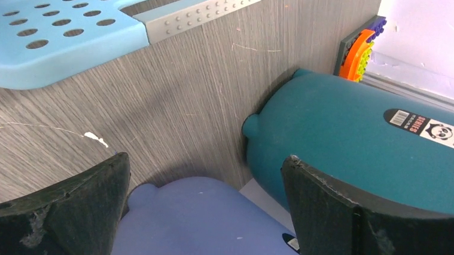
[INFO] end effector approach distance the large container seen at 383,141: 7.2 cm
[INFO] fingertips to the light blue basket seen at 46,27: 9.9 cm
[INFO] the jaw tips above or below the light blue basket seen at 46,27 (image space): Below
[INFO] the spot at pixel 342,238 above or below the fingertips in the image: Below
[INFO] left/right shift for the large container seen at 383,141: Right by 18.0 cm
